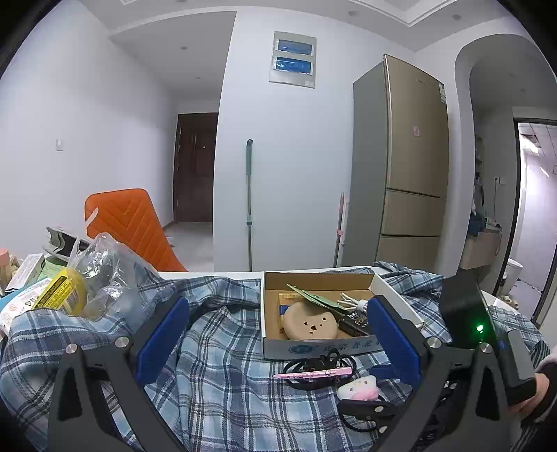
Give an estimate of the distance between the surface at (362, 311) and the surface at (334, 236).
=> 1.27 meters.
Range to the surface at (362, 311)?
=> 0.32 meters.
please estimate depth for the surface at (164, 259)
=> 0.85 meters.
